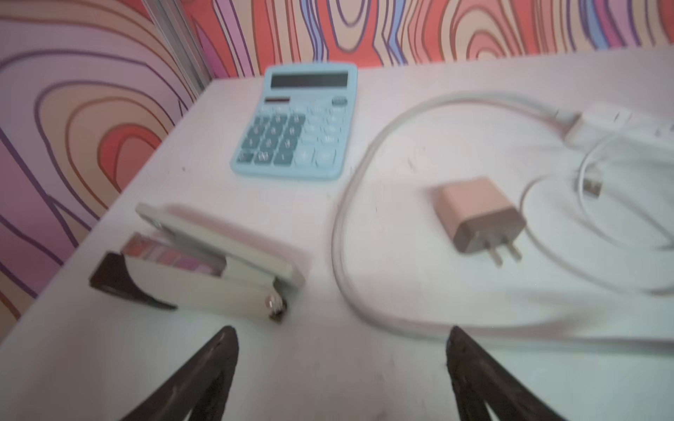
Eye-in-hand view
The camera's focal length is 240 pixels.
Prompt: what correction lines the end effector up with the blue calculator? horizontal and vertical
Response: Correction is 4.6 cm to the left and 5.1 cm up.

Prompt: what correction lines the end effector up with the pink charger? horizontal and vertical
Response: Correction is 9.6 cm to the right and 1.0 cm up.

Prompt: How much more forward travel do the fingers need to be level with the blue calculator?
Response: 20.3 cm ahead.

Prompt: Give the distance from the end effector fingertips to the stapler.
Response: Distance is 10.8 cm.

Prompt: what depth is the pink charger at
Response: Roughly 16.1 cm.

